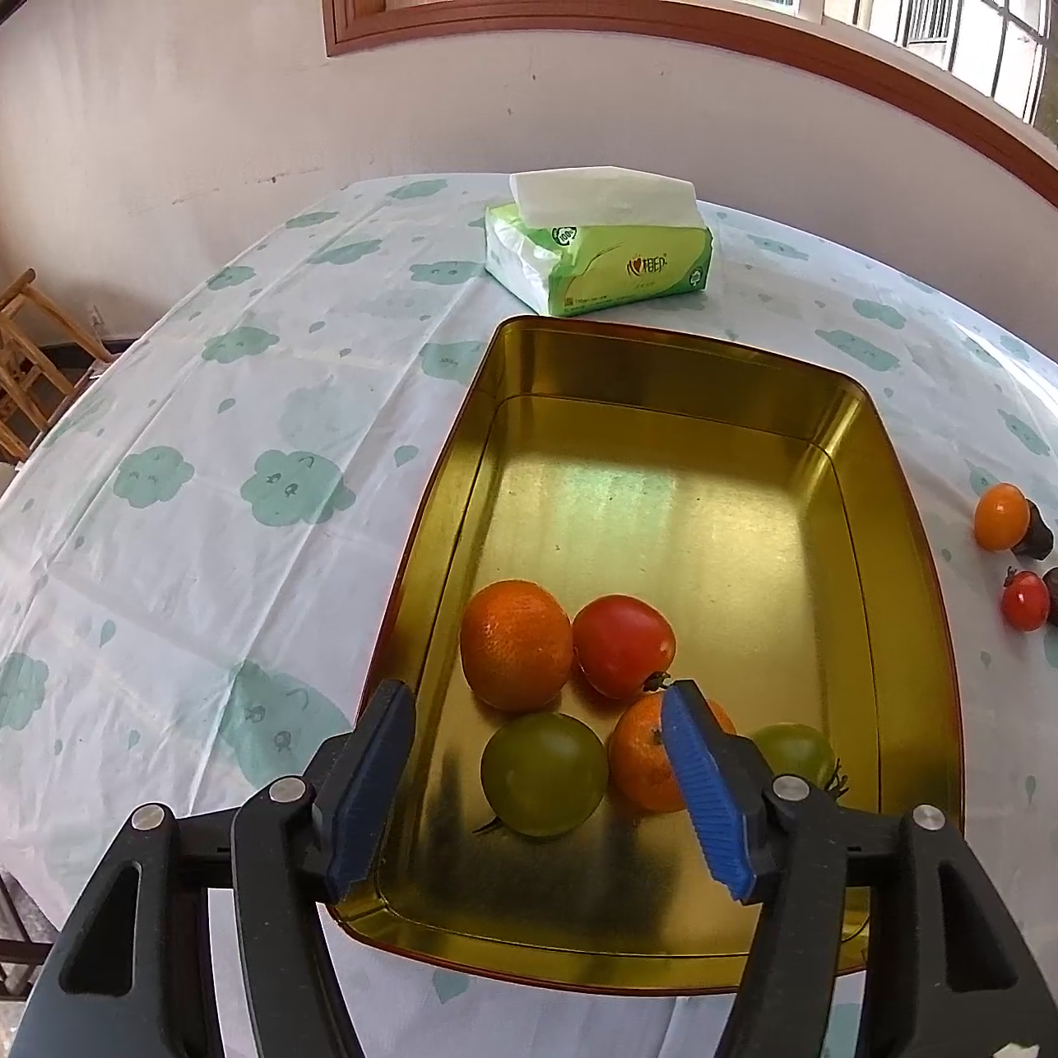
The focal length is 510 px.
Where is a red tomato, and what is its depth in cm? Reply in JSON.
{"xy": [624, 642], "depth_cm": 15.2}
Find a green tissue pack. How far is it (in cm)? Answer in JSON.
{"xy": [599, 248], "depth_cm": 25.9}
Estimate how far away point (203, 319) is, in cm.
31.7
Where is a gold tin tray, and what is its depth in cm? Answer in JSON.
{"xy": [902, 525], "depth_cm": 16.0}
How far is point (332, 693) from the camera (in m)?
0.167
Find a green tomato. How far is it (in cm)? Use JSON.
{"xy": [545, 773], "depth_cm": 12.6}
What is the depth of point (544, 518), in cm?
20.7
